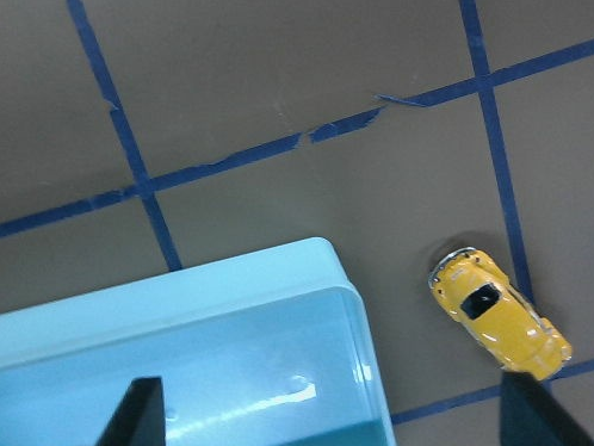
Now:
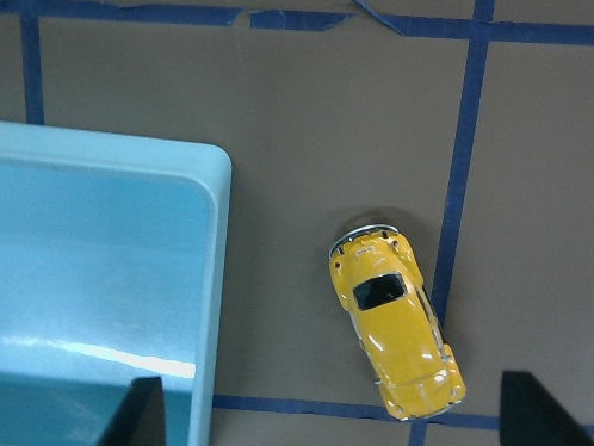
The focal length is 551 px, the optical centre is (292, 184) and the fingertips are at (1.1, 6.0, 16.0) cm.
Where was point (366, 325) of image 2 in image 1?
[478, 328]
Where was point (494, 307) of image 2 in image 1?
[568, 275]
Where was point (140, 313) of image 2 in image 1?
[300, 378]
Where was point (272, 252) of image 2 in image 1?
[384, 297]
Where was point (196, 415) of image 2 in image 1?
[394, 443]
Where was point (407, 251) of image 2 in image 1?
[488, 261]
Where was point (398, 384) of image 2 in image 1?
[519, 362]
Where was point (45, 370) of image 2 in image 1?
out of view
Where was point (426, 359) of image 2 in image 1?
[533, 336]
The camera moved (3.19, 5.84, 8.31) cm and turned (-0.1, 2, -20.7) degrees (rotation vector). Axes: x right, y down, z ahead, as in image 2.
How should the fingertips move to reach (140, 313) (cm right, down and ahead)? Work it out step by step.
Same point in image 1: (300, 378)
Lens distortion: small
Corrected for the turn = (300, 378) rotated by (0.1, -2, 20.7) degrees = (212, 364)
Parallax in x = 212 - 140 = 72 px
Pixels from centre = 212 - 292 = -80 px
Depth = (focal length * move right - pixels from centre * move ahead) / parallax = (551 * 3.19 - (-80) * 8.31) / 72 = (1757.69 - (-664.8)) / 72 = 2422.49 / 72 = 33.6 cm
Right of the camera = (x - centre x) * depth / focal length = (140 - 292) * 33.6 / 551 = -9.3 cm
Down from the camera = (y - centre y) * depth / focal length = (313 - 184) * 33.6 / 551 = 7.9 cm
From the fingertips = (right, down, depth) - fingertips = (-9.3, 7.9, 33.6) - (1.1, 6.0, 16.0) = (-10.4, 1.9, 17.6) cm
Would the fingertips close on that exact spot? no
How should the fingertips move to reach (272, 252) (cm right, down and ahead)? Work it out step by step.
Same point in image 1: (384, 297)
Lens distortion: small
Corrected for the turn = (384, 297) rotated by (0.1, -2, 20.7) degrees = (319, 317)
Parallax in y = 317 - 252 = 65 px
Pixels from centre = 317 - 184 = 133 px
Depth = (focal length * move down - pixels from centre * move ahead) / parallax = (551 * 5.84 - 133 * 8.31) / 65 = (3217.84 - 1105.23) / 65 = 2112.61 / 65 = 32.5 cm
Right of the camera = (x - centre x) * depth / focal length = (272 - 292) * 32.5 / 551 = -1.2 cm
Down from the camera = (y - centre y) * depth / focal length = (252 - 184) * 32.5 / 551 = 4.0 cm
From the fingertips = (right, down, depth) - fingertips = (-1.2, 4.0, 32.5) - (1.1, 6.0, 16.0) = (-2.3, -2.0, 16.5) cm
Would the fingertips close on that exact spot? no
